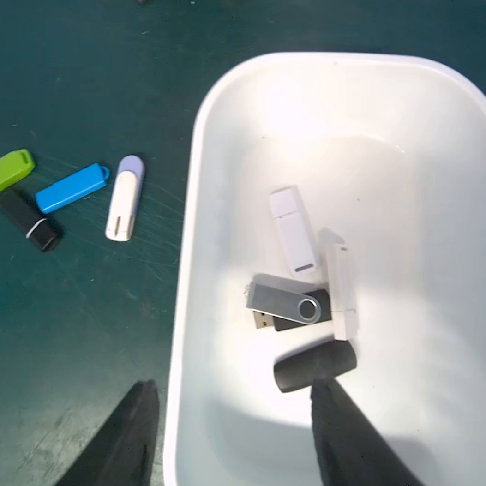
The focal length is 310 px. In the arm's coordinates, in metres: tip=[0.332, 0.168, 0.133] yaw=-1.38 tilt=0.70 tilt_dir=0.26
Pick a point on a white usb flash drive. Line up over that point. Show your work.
White usb flash drive: at (131, 172)
Going straight down, the gripper lands at: (237, 354)
Error right in the picture ≈ -0.080 m
Error up in the picture ≈ 0.121 m
Picture right, in the arm's axes = (cos(yaw), sin(yaw)) = (cos(-1.38), sin(-1.38)) = (0.190, -0.982)
Picture up, in the arm's axes = (-sin(yaw), cos(yaw)) = (0.982, 0.190)
Move = error right × picture right + error up × picture up = -0.080 × (0.190, -0.982) + 0.121 × (0.982, 0.190) = (0.104, 0.102) m
New position = tip + move = (0.332, 0.168) + (0.104, 0.102) = (0.436, 0.270) m
Length of the move = √(0.104² + 0.102²) = 0.146 m
Lined up before the move (within 0.02 m)? 0.146 ≥ 0.02, so no
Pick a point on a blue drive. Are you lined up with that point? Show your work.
Blue drive: at (81, 183)
Going straight down, the gripper lands at: (237, 354)
Error right in the picture ≈ -0.119 m
Error up in the picture ≈ 0.114 m
Picture right, in the arm's axes = (cos(yaw), sin(yaw)) = (cos(-1.38), sin(-1.38)) = (0.190, -0.982)
Picture up, in the arm's axes = (-sin(yaw), cos(yaw)) = (0.982, 0.190)
Move = error right × picture right + error up × picture up = -0.119 × (0.190, -0.982) + 0.114 × (0.982, 0.190) = (0.089, 0.139) m
New position = tip + move = (0.332, 0.168) + (0.089, 0.139) = (0.421, 0.307) m
Length of the move = √(0.089² + 0.139²) = 0.165 m
Lined up (within 0.02 m)? 0.165 ≥ 0.02, so no
